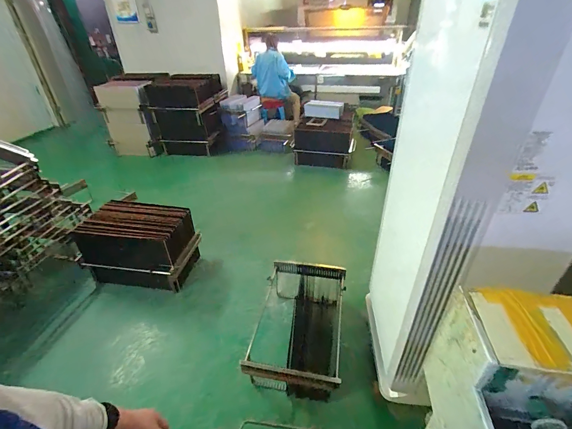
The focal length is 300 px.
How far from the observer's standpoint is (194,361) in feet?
5.30

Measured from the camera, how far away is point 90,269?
2001mm

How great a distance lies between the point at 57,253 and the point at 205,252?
970 millimetres

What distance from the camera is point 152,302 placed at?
196.5 centimetres

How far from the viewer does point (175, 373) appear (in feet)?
5.18

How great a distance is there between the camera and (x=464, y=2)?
97.4 cm

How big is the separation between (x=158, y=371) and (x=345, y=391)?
0.97m

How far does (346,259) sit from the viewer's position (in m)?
2.23

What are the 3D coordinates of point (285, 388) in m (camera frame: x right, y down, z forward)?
(-0.001, 0.858, 1.474)

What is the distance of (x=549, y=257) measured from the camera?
2.744 feet

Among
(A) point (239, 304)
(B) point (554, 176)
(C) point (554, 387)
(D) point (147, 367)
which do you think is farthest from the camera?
(A) point (239, 304)

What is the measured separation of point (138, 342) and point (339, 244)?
5.120 ft

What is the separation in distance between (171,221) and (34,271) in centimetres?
94.1

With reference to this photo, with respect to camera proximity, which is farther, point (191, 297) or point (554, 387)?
point (191, 297)

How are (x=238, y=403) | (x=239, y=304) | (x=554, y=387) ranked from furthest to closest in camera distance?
(x=239, y=304) → (x=238, y=403) → (x=554, y=387)

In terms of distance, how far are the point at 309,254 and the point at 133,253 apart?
128.2 cm

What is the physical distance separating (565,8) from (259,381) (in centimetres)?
165.3

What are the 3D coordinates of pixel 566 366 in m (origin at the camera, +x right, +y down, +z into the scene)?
(0.381, 0.206, 0.407)

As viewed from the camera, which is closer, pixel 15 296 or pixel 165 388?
pixel 165 388

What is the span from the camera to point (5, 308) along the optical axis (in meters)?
1.83

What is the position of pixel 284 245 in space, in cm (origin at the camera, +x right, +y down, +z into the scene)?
(-0.9, 27.4, 262.3)

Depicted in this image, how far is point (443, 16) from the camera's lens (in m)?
1.07

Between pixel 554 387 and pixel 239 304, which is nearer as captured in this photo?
pixel 554 387
